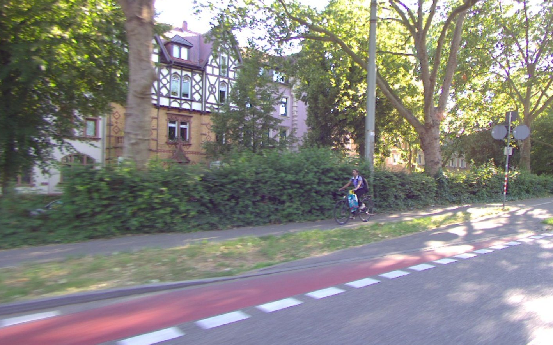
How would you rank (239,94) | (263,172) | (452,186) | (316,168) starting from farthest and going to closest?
(239,94)
(452,186)
(316,168)
(263,172)

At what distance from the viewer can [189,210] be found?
9330mm

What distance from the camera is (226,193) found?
10.0 metres

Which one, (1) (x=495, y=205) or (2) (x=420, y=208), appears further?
(1) (x=495, y=205)

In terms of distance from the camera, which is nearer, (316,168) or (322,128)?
(316,168)

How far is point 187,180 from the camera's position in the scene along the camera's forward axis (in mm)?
9246

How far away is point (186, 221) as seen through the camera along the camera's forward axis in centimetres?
931

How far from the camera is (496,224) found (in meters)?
11.0

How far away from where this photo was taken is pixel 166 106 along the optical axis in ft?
113

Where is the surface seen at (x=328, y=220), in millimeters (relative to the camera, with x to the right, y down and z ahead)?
(1566, 1379, 11562)

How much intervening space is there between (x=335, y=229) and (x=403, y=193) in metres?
5.93

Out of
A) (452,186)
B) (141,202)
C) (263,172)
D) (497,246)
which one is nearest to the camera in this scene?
(497,246)

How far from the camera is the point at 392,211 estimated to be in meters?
13.5

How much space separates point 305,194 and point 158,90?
25.8 metres

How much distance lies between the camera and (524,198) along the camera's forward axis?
771 inches

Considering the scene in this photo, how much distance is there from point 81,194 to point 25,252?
61.7 inches

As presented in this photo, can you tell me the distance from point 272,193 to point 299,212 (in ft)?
3.21

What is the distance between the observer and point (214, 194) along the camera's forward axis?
983 cm

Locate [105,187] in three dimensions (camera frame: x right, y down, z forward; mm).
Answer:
(-3582, 314, 8426)

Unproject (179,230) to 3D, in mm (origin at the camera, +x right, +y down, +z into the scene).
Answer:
(-2215, 1295, 9119)

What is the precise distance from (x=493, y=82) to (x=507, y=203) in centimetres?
1621

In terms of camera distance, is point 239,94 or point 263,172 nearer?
point 263,172

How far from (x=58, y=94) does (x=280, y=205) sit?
38.9 ft
